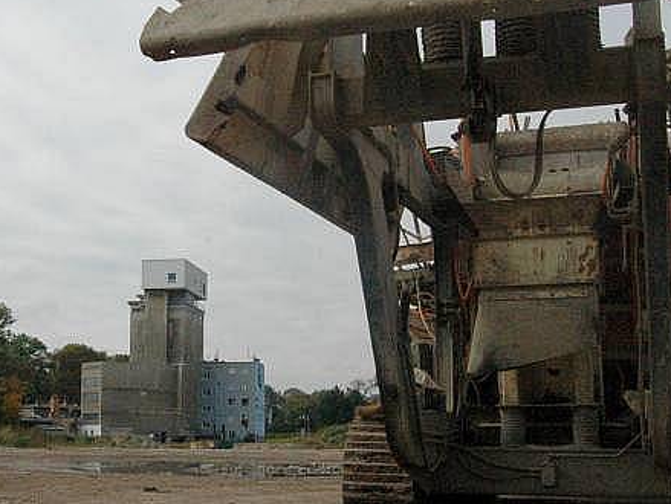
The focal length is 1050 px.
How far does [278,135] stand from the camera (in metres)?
5.15

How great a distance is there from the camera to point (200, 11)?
408 centimetres

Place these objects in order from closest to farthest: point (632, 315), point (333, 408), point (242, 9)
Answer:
point (242, 9), point (632, 315), point (333, 408)

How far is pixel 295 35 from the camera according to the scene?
12.8 ft

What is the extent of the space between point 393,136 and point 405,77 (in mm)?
1101

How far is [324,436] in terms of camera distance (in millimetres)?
44881

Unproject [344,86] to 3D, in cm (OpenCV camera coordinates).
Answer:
(4, -81, 515)

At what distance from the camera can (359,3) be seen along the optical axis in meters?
3.89

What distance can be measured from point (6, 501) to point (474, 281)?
4995 millimetres

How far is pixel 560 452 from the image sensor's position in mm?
6243

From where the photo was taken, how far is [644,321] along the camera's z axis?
629cm

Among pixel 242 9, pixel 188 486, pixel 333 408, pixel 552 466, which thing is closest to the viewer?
pixel 242 9

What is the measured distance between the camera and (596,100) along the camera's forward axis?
502 centimetres

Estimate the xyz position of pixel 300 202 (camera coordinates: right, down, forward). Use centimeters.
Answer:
(-19, -26, 550)

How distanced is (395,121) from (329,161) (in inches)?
26.1

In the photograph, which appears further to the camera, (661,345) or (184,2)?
(661,345)

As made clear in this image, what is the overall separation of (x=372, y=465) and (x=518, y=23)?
2913mm

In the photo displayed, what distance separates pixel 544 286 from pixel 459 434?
45.2 inches

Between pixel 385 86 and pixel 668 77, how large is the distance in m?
1.40

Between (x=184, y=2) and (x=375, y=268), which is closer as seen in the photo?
(x=184, y=2)

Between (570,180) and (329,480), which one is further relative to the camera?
(329,480)

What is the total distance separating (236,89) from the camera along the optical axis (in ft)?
15.6

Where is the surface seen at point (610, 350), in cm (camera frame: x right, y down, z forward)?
(186, 67, 735)
